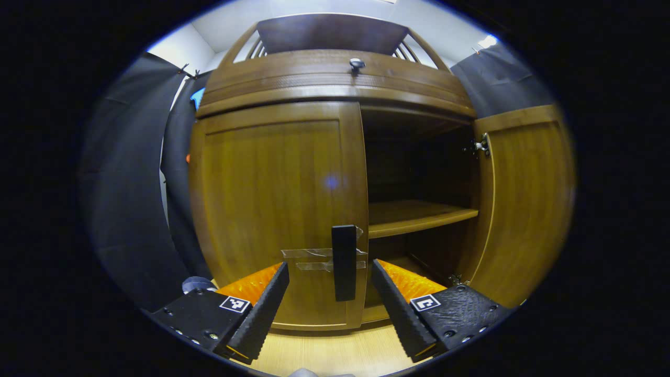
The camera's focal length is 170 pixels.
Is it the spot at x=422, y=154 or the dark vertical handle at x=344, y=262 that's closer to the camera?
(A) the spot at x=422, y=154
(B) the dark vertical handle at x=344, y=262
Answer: (B) the dark vertical handle at x=344, y=262
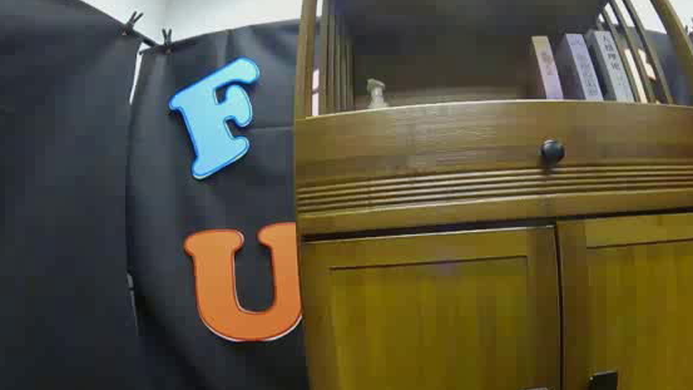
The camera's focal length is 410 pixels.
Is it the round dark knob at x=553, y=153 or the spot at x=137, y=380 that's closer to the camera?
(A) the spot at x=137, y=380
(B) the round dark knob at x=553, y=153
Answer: (B) the round dark knob at x=553, y=153
